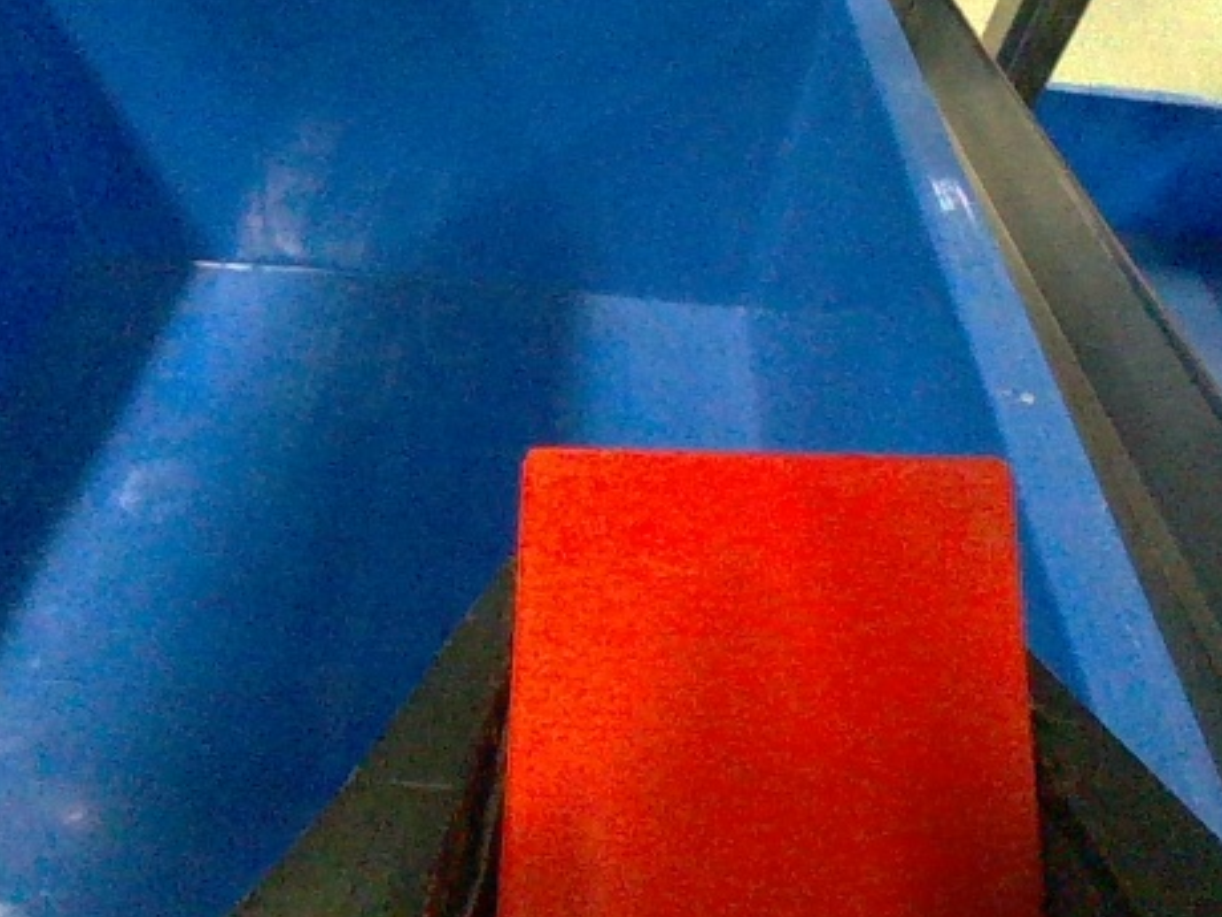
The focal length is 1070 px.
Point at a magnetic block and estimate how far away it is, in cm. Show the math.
Location: (763, 721)
Edge pixels: (508, 711), (1029, 711)
Span in pixels = 1029 - 508 = 521 px
Actual span ≈ 3.6 cm
Depth = focal length × actual span / span in pixels = 1070 × 3.6 / 521 = 7.4 cm
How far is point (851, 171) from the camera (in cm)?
37.0
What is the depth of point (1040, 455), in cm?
22.2
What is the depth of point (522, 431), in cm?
44.4
